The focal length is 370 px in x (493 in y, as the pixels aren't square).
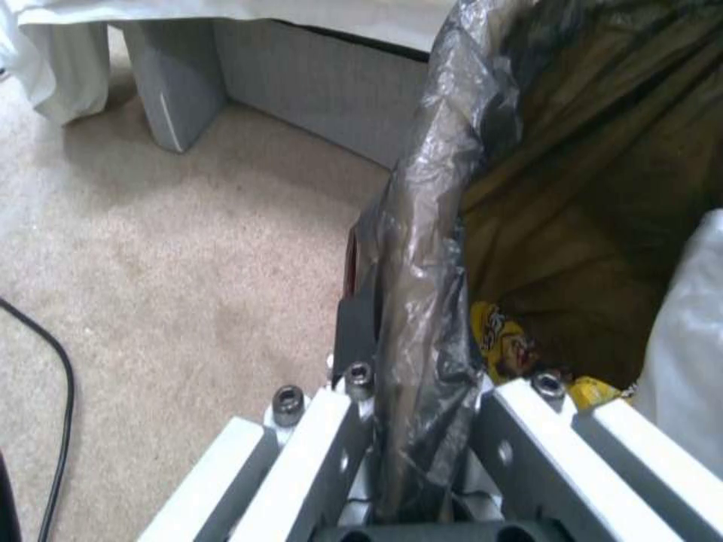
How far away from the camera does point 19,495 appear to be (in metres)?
0.372

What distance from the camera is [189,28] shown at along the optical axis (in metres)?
0.582

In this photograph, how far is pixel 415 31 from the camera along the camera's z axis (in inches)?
15.84
